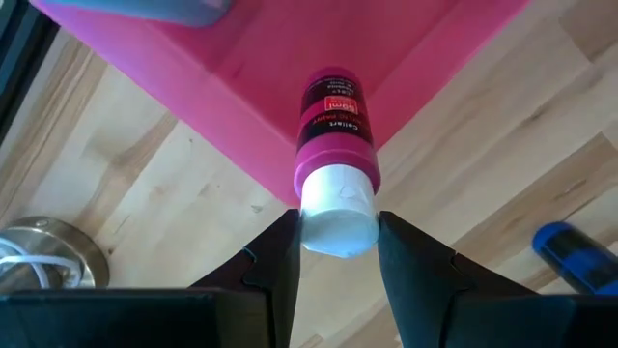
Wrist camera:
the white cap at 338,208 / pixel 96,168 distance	23 cm
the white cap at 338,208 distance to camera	10 cm
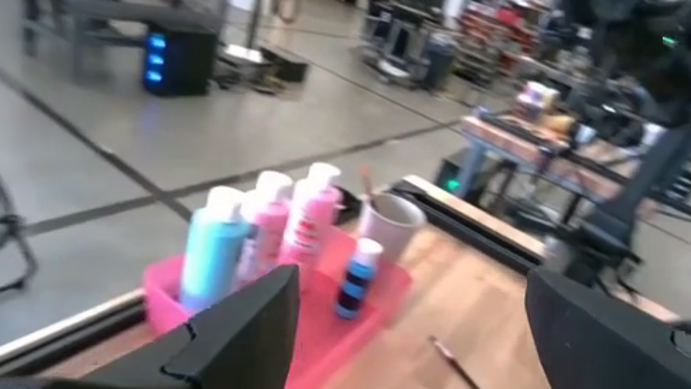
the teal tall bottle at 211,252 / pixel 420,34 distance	531 cm
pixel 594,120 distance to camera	160 cm
